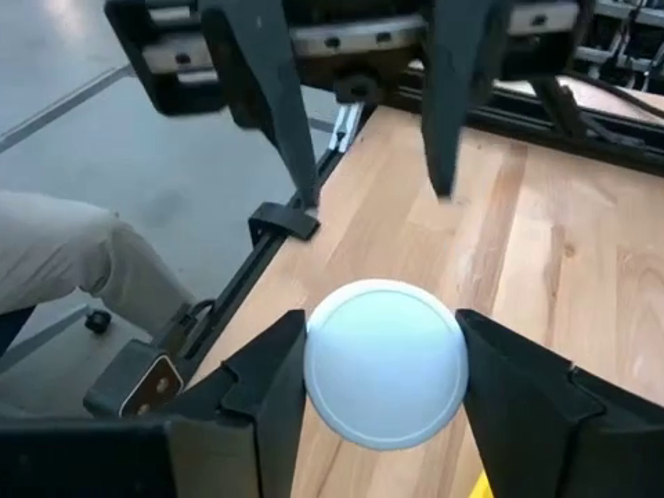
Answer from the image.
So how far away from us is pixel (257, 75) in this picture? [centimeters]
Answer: 15.5 cm
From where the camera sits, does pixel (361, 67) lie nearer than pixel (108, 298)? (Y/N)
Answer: Y
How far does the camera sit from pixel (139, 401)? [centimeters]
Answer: 26.0 cm
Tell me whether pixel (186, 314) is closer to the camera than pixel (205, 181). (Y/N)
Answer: Y
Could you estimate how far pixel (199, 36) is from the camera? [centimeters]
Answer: 17.8 cm
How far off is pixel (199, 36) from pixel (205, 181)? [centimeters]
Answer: 160.6 cm
